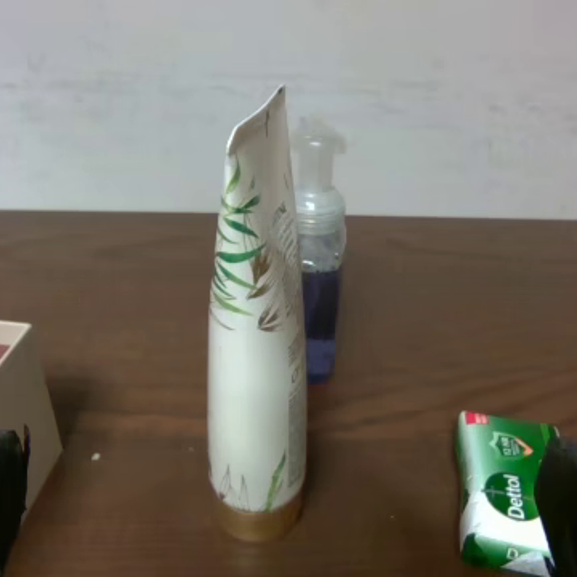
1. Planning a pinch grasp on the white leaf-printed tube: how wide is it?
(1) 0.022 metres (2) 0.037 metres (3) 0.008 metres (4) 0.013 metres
(2)
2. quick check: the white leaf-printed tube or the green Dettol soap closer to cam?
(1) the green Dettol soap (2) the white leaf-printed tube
(2)
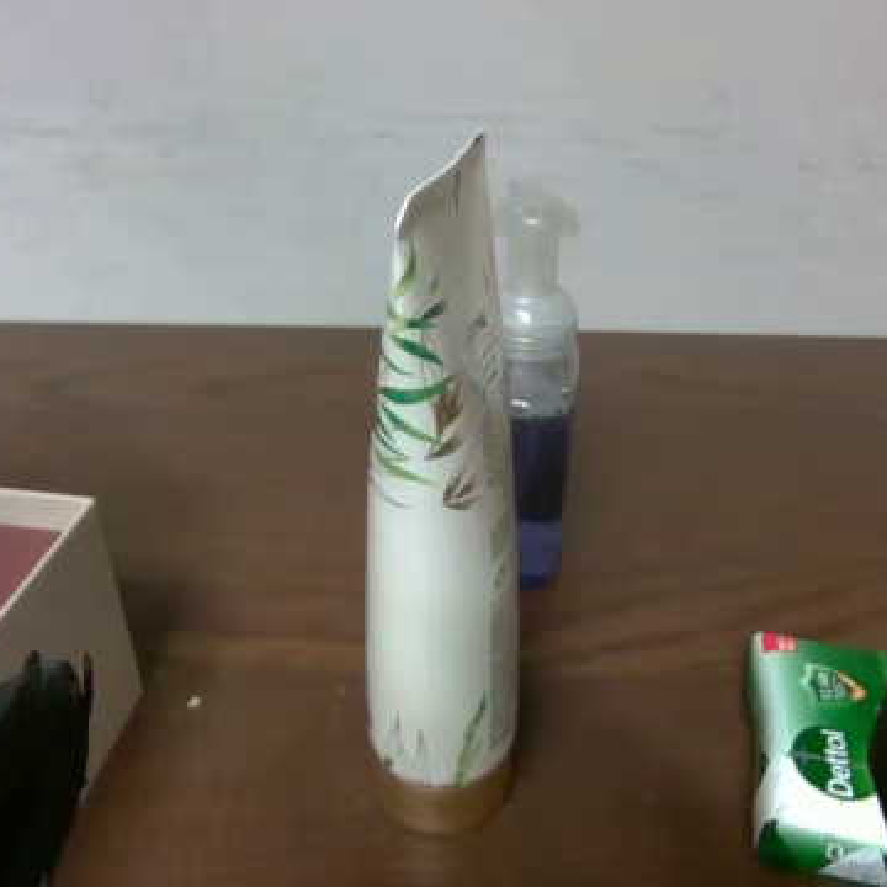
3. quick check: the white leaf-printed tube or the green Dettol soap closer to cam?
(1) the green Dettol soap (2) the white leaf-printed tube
(2)
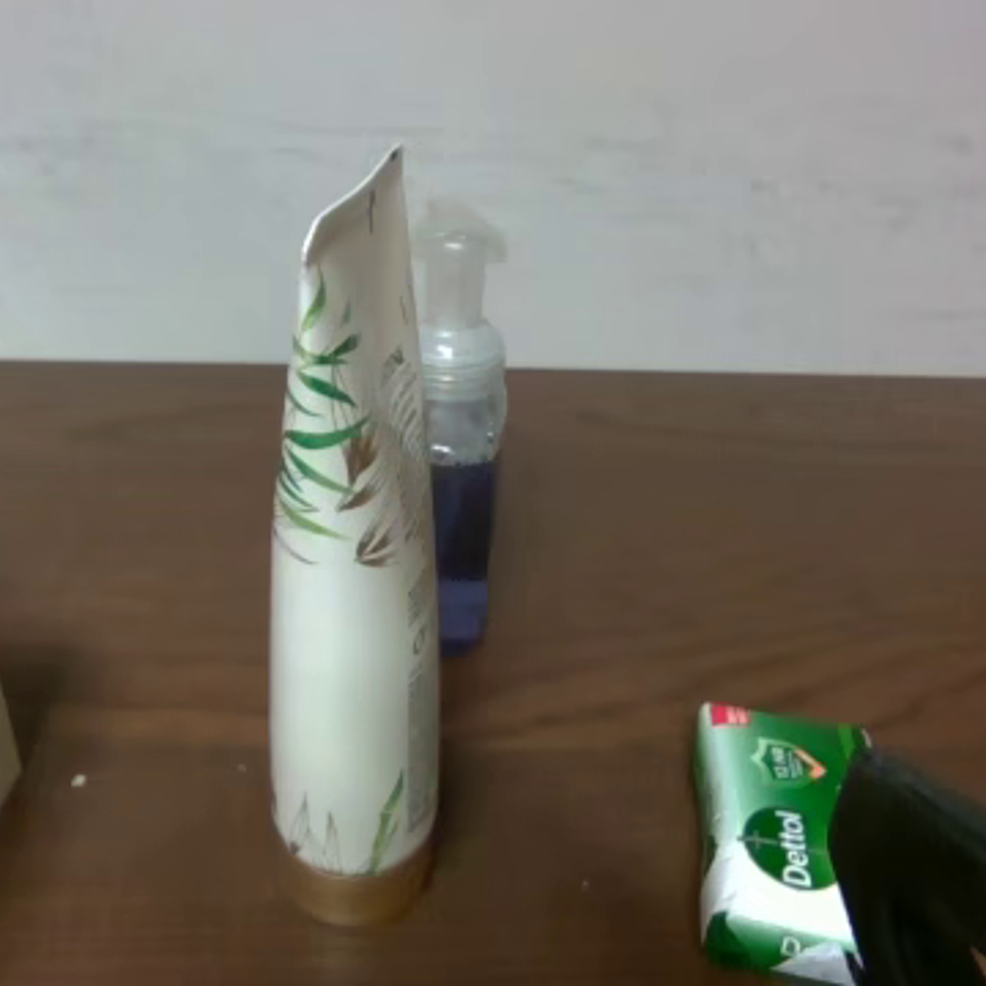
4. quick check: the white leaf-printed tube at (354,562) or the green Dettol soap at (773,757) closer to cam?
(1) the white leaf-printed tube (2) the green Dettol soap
(1)
